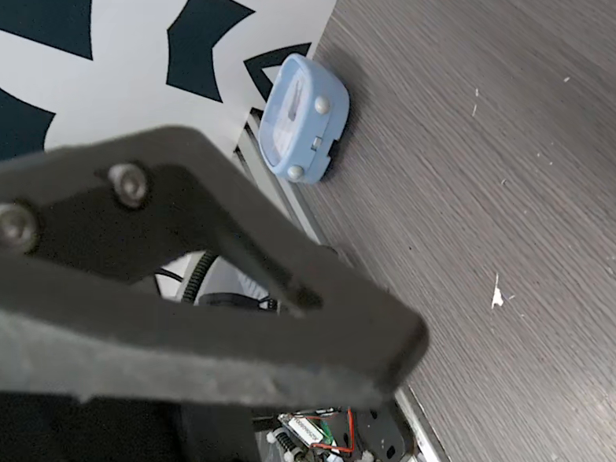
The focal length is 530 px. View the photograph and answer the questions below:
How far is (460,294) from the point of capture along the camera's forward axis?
0.346 meters

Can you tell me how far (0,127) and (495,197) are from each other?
1.534 feet

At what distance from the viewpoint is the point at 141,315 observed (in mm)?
76

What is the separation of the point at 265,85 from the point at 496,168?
1.184 ft

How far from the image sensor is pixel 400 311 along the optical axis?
0.249ft

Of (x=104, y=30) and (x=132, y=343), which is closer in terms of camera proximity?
(x=132, y=343)

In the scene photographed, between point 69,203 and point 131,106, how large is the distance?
53.2 centimetres

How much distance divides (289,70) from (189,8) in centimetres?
13.1

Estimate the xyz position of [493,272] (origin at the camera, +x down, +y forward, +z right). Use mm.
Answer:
(26, 324, 120)

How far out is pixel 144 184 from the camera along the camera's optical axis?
108mm

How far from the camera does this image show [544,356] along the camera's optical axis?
283 mm

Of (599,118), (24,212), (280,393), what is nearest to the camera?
(280,393)

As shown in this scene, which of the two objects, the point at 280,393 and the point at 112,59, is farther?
the point at 112,59

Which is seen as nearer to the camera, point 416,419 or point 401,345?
point 401,345

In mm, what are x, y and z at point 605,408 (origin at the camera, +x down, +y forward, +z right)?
(88, 247, 157)

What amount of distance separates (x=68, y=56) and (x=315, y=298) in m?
0.541

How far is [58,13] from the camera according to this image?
535 mm

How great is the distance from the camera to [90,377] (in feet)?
0.244

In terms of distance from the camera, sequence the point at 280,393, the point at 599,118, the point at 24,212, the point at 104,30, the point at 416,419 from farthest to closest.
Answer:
the point at 104,30 > the point at 416,419 > the point at 599,118 > the point at 24,212 > the point at 280,393

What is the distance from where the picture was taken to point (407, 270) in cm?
39.4

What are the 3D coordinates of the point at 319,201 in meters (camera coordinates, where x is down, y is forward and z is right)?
(-0.023, 0.513, 0.014)

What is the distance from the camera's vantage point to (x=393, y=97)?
434 millimetres

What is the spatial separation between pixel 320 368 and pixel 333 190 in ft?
1.408
